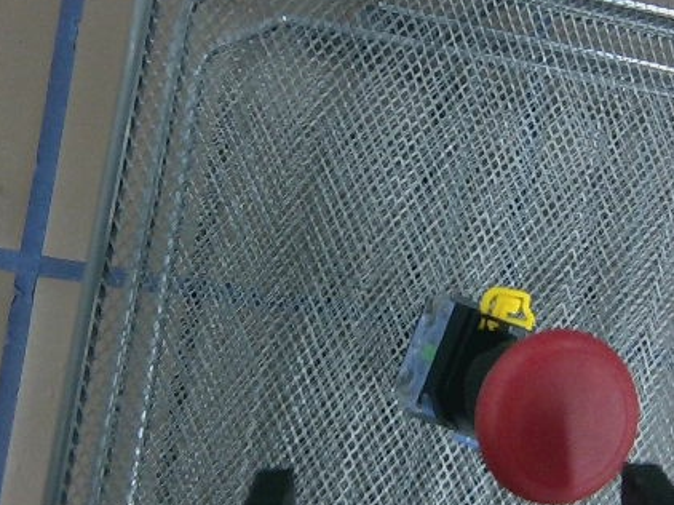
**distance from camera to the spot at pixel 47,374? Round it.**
Maybe 0.37 meters.

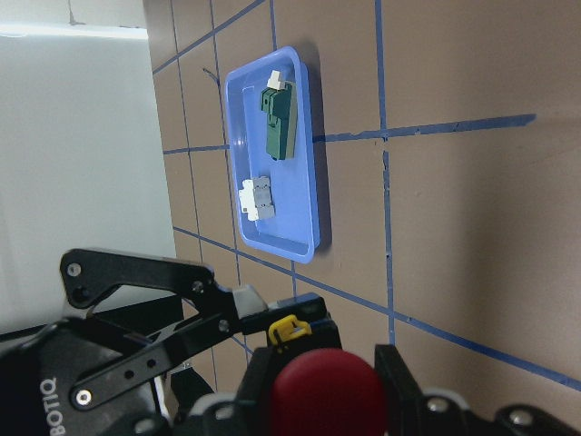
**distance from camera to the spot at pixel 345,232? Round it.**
Maybe 0.60 meters.

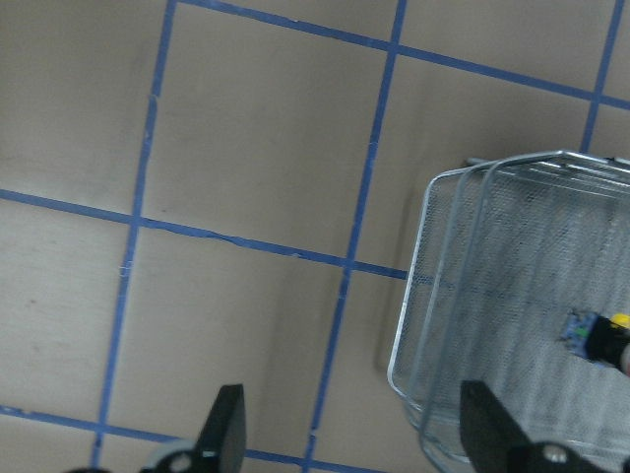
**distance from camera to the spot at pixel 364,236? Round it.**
Maybe 0.51 meters.

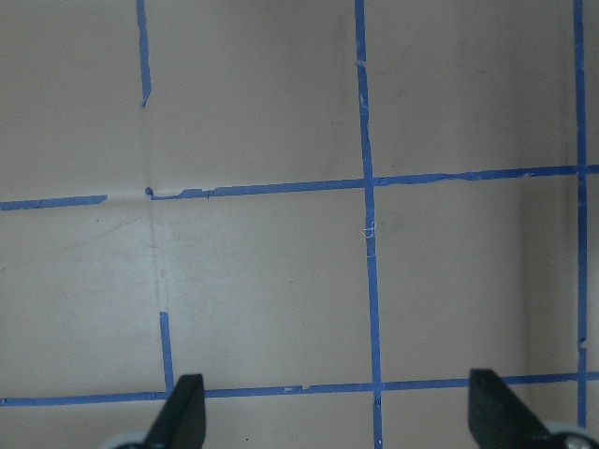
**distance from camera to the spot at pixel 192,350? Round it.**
Maybe 0.51 meters.

